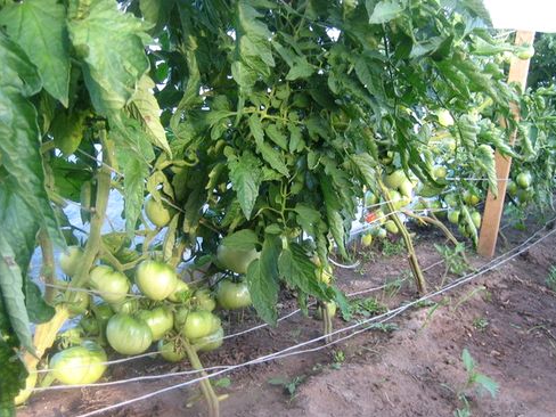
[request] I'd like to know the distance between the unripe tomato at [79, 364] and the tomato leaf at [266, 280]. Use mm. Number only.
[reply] 331
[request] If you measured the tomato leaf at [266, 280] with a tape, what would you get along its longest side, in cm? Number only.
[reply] 14.2
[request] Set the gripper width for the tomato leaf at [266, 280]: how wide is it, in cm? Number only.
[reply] 5.0
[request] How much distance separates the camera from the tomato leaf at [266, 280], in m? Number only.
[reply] 1.518
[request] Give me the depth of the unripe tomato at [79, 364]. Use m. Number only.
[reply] 1.406
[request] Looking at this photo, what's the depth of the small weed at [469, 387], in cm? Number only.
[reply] 179.4
